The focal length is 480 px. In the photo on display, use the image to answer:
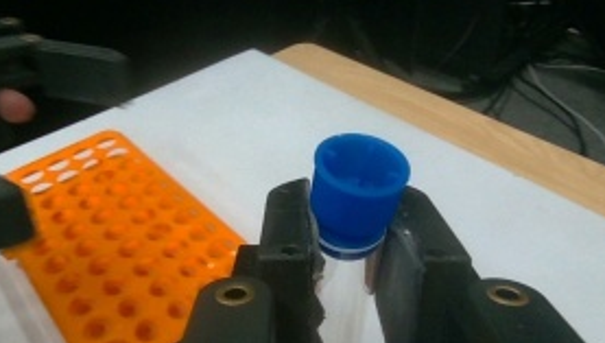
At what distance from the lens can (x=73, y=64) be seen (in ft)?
0.684

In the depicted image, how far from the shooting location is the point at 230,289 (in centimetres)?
7.2

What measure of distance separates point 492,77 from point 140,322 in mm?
1633

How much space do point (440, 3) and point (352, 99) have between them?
3.639 feet

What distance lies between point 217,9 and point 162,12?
0.186 m

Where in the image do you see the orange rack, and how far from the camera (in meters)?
(119, 263), 0.314 meters

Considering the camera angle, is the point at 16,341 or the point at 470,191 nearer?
the point at 16,341

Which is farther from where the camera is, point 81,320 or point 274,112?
point 274,112

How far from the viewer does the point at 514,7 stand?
161.3cm

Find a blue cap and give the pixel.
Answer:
[359, 195]

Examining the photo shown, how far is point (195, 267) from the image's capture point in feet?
1.024

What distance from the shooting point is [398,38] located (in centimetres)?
162.3

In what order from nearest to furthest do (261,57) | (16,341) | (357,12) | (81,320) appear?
1. (81,320)
2. (16,341)
3. (261,57)
4. (357,12)

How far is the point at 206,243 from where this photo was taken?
324 mm

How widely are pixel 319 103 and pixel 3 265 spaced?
35.1 centimetres

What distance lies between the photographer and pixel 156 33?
1.123m

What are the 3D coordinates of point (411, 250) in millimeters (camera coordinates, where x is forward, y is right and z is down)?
(79, 18, 13)

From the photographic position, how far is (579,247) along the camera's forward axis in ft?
1.195

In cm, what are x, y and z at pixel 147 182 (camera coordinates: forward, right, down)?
(38.1, -12.5, 0.9)
